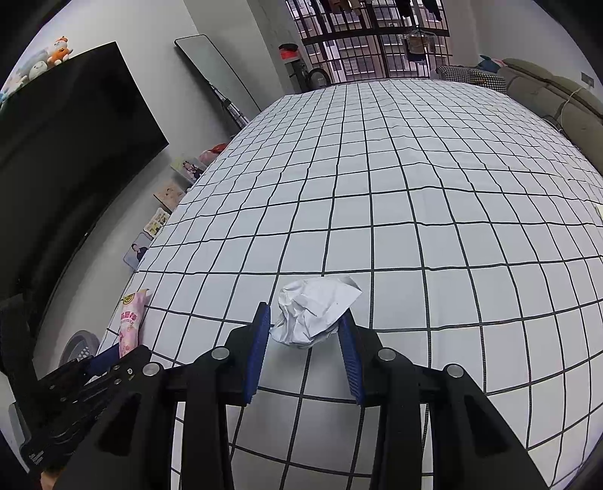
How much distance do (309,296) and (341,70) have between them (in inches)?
154.91

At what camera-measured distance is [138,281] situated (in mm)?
258

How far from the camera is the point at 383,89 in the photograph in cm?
51.2

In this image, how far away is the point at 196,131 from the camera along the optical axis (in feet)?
4.507

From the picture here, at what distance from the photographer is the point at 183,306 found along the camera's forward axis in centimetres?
20.7

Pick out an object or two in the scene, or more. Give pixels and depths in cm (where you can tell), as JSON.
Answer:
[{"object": "sofa", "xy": [558, 94]}, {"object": "crumpled white paper ball", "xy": [313, 315], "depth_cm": 9.6}]

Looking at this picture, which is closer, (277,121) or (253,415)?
(253,415)

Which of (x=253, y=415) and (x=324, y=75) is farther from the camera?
(x=324, y=75)

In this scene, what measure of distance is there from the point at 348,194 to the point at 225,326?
17.8cm

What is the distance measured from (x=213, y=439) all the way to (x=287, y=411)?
9.9cm

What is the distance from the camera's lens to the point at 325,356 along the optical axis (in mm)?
141

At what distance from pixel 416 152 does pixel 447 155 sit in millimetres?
43

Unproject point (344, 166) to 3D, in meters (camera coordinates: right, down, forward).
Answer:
(0.053, -0.116, 0.276)

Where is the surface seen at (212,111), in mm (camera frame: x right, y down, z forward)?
(-739, -1194, 1515)

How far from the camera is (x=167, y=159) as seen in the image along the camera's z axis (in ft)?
3.775

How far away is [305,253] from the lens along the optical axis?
20.3 cm

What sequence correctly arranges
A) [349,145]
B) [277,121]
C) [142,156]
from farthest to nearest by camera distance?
1. [142,156]
2. [277,121]
3. [349,145]

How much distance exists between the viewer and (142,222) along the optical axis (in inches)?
39.88
